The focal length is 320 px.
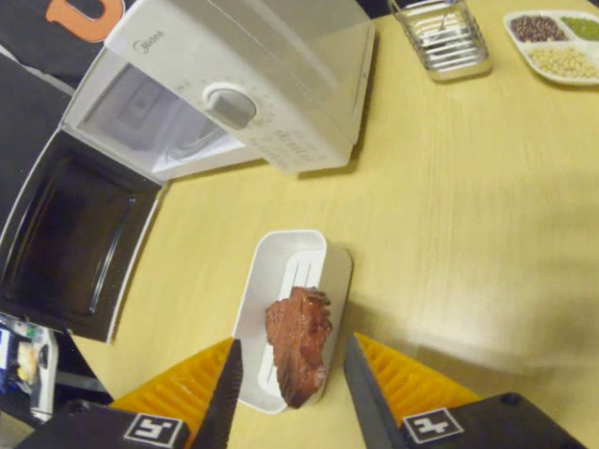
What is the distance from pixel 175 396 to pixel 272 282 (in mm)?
168

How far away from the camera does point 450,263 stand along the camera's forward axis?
0.646 feet

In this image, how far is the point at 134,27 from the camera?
138 millimetres

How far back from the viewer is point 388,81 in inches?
12.24

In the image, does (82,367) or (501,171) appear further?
(82,367)

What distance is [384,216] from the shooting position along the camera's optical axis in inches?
9.74

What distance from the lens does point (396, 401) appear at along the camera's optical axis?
88mm

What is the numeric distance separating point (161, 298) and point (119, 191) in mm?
239

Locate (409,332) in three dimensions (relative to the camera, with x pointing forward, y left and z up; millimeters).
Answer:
(192, -77, -84)

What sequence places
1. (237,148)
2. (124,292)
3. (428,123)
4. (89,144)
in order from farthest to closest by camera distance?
1. (124,292)
2. (89,144)
3. (237,148)
4. (428,123)

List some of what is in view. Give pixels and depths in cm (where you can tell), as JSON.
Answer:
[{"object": "microwave", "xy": [257, 31], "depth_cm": 17.6}, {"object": "white tray", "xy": [286, 271], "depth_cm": 26.0}, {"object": "wooden table", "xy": [526, 233], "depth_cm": 16.9}, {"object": "wire holder", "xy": [439, 36]}]

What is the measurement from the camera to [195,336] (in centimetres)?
31.8

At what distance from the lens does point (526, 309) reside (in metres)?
0.149

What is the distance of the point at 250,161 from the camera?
0.401m

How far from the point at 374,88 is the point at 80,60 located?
2.751 feet

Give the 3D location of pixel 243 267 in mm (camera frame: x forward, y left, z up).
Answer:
(321, 59, -52)

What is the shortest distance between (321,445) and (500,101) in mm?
359

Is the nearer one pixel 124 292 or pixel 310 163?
pixel 310 163
